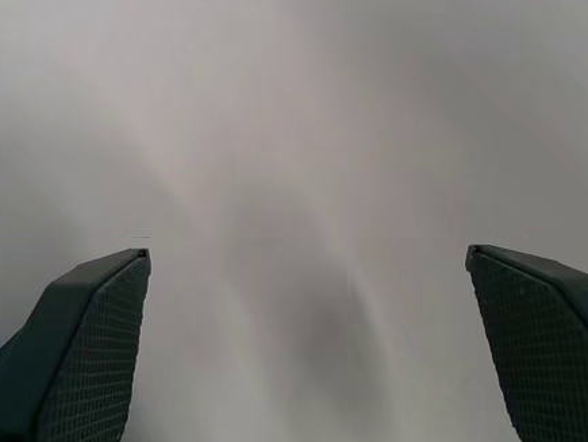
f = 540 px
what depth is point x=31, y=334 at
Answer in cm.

The depth is 6.5cm.

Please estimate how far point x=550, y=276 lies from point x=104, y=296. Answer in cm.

~6.5cm

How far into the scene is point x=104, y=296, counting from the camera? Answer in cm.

I'd estimate 7.6cm.

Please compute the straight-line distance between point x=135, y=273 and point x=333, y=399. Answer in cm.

Somewhere around 6.7cm.

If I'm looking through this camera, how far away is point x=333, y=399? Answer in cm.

About 13.5cm.

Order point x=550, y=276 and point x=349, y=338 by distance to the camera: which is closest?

Point x=550, y=276 is closer to the camera.

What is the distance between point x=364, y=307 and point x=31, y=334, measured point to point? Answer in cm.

Roughly 9.7cm in a straight line.

